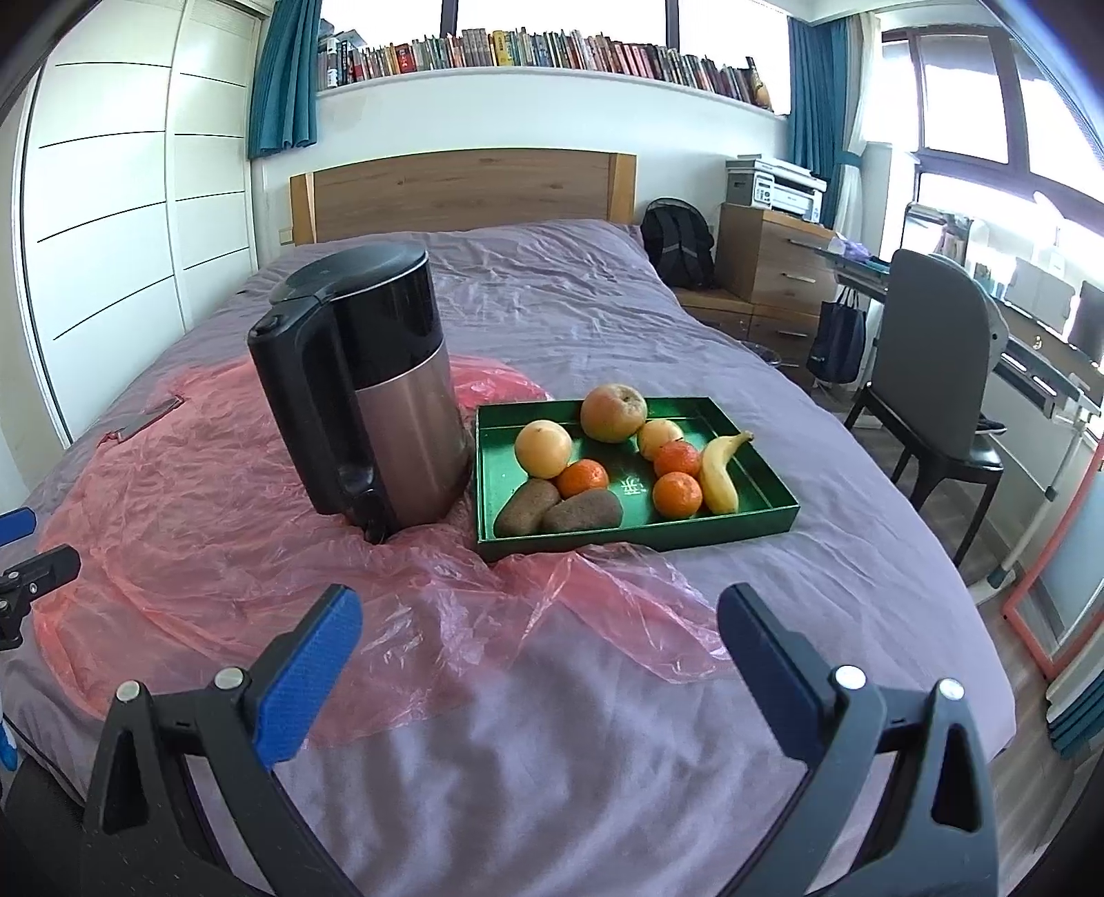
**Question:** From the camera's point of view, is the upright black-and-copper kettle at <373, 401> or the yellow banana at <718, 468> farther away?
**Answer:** yellow banana

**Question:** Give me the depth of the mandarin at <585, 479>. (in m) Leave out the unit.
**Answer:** 0.367

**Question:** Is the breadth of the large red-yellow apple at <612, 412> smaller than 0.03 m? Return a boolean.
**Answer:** false

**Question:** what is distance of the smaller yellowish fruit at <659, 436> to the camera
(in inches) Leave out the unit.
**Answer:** 16.8

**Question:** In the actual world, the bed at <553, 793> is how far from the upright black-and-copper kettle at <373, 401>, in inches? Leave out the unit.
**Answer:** 11.1

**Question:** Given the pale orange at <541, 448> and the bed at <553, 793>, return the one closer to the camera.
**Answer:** bed

